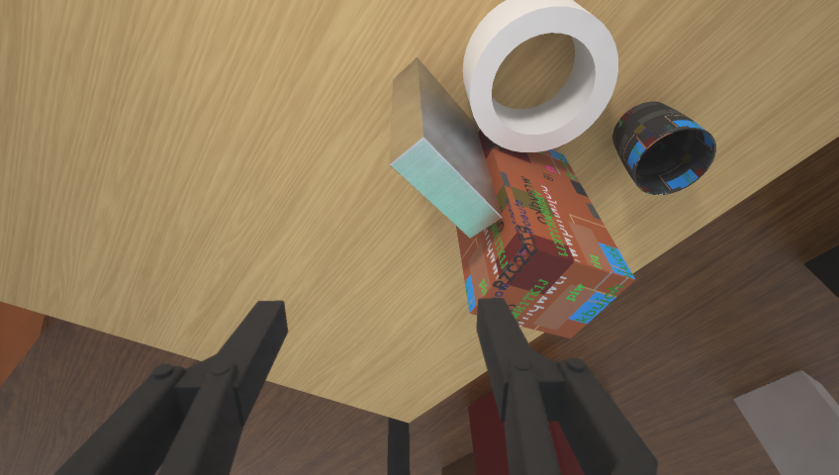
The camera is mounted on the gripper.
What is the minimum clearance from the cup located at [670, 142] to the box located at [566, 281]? ~4 cm
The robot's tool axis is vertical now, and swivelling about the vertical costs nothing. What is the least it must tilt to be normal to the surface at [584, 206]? ~90 degrees
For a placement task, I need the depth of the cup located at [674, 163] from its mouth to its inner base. ~6 cm
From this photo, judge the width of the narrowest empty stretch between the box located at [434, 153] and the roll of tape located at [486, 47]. ~1 cm
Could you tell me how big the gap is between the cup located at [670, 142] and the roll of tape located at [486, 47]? ~5 cm
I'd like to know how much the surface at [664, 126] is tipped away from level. ~88 degrees
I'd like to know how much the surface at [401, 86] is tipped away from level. ~90 degrees
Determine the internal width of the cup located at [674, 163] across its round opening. ~6 cm
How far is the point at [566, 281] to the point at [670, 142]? ~21 cm
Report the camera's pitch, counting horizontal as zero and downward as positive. ~49 degrees
